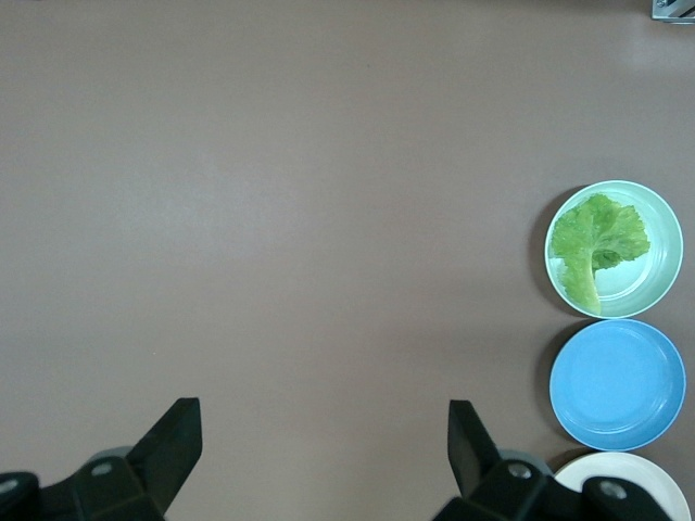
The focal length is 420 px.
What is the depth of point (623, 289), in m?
0.618
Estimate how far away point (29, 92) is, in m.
0.611
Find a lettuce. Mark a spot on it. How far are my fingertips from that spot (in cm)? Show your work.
Where the fingertips would meet: pixel (324, 424), depth ≈ 16.4 cm
Lettuce: pixel (599, 233), depth ≈ 60.2 cm
Forward = object depth - fingertip depth = 60.2 - 16.4 = 43.8 cm
Right of the fingertips ≈ 36.9 cm
Down from the fingertips ≈ -10.7 cm
Straight-line distance = √(forward² + right² + down²) = √(43.8² + 36.9² + (-10.7)²) = 58.3 cm
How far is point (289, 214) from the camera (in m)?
0.621
